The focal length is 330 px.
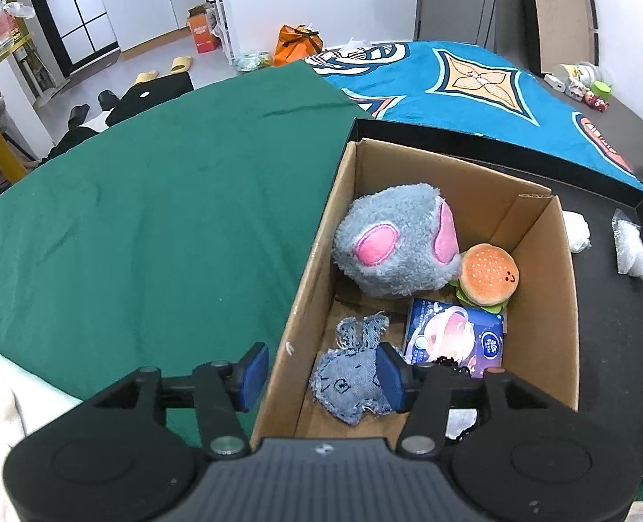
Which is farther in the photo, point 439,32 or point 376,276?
point 439,32

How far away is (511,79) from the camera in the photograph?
443 mm

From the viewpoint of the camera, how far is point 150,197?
349mm

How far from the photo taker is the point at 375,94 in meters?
0.43

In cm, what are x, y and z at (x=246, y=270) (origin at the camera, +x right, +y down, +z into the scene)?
(-6.6, 0.9, 28.4)

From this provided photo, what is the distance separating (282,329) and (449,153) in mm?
262

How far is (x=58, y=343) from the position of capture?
254mm

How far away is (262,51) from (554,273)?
1.45 meters

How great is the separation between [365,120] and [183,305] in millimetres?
266

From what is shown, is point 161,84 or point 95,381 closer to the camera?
point 95,381

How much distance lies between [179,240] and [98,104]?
1.94 m

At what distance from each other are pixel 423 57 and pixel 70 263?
2.081ft

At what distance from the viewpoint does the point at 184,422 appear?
0.680 ft

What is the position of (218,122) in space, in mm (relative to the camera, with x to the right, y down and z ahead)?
(-145, -195, 415)

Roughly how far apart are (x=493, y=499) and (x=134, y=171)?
474mm

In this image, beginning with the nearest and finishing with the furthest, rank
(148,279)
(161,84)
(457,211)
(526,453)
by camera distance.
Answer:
(526,453), (457,211), (148,279), (161,84)

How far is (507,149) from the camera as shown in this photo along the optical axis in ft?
1.00

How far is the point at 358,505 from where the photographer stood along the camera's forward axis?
1.66 inches

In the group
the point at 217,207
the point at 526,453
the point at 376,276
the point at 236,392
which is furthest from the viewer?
the point at 217,207

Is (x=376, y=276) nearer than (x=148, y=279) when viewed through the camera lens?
Yes

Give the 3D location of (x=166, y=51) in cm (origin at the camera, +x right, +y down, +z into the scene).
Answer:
(-107.6, -146.4, 173.4)

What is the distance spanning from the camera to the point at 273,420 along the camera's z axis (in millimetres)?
132

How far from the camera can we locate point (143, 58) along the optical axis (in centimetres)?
176.6
